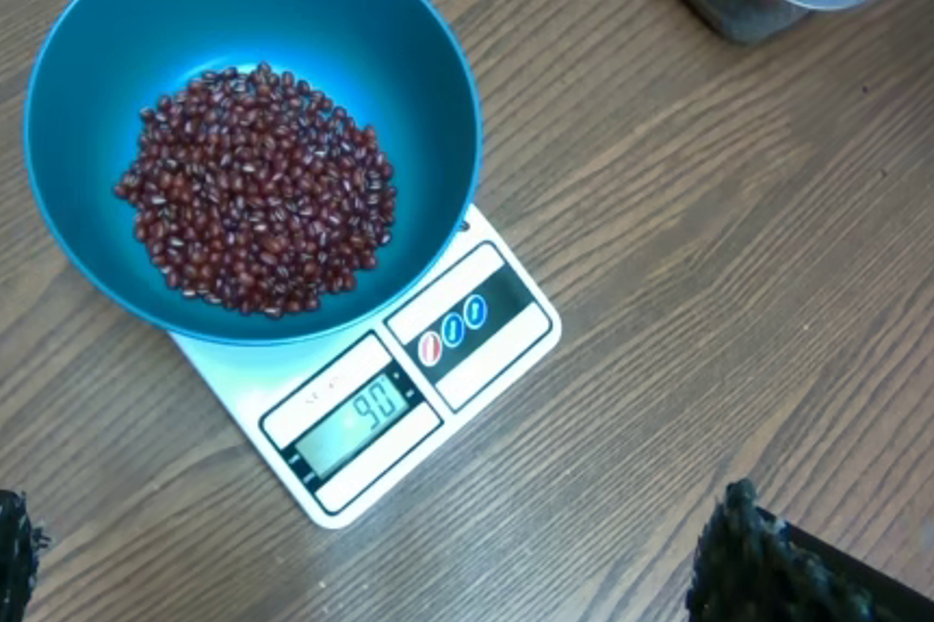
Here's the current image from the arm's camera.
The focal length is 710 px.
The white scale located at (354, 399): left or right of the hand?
Left for the white scale located at (354, 399).
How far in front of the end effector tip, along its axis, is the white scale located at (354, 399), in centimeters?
19.5 centimeters from the fingertips.
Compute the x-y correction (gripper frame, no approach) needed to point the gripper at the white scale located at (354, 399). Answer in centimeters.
It's 1.1 centimeters to the left and 11.7 centimeters down.
